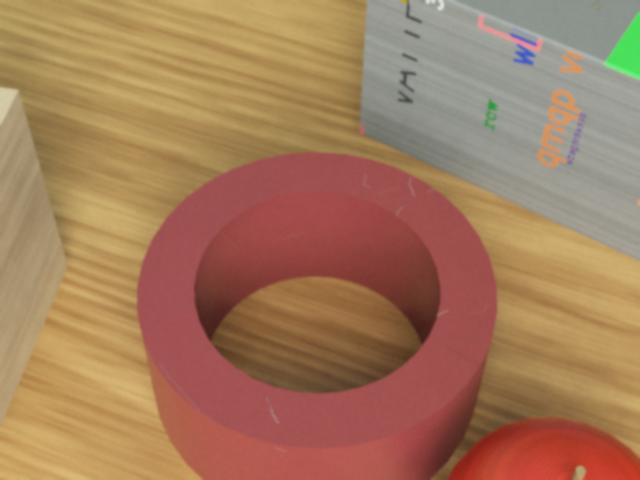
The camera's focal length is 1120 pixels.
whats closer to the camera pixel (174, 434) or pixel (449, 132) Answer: pixel (174, 434)
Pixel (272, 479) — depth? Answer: It's about 33.2 cm away.
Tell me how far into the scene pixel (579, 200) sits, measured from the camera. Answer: It's roughly 40.8 cm from the lens.
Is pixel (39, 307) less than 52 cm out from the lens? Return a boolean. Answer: True
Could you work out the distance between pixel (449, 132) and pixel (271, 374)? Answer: They're about 11.5 cm apart.
